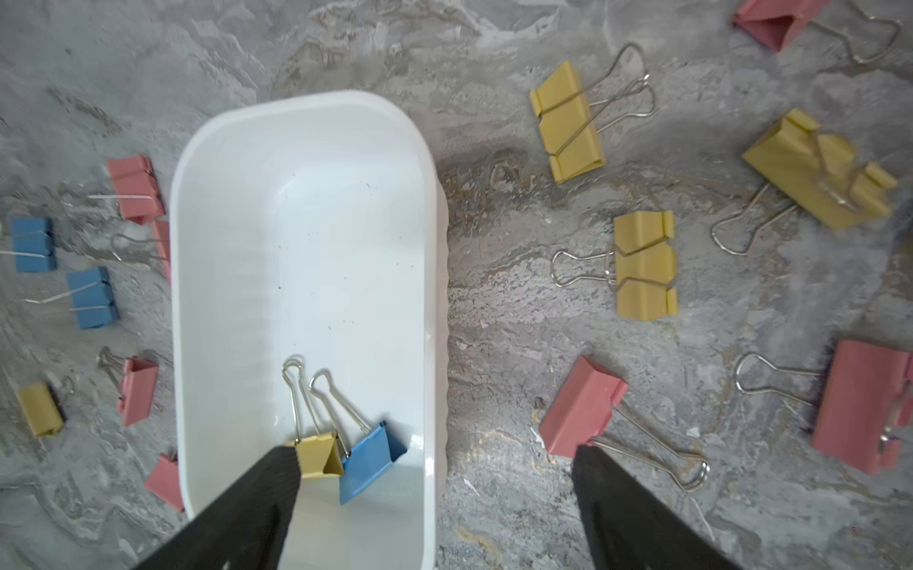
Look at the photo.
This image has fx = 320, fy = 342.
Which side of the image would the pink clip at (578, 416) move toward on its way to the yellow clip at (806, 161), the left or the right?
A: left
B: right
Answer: B
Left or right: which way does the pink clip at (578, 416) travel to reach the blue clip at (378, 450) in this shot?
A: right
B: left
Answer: B
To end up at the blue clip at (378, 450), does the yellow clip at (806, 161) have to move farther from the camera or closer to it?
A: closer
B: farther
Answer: B
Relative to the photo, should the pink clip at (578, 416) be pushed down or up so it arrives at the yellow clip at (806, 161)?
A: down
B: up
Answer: B
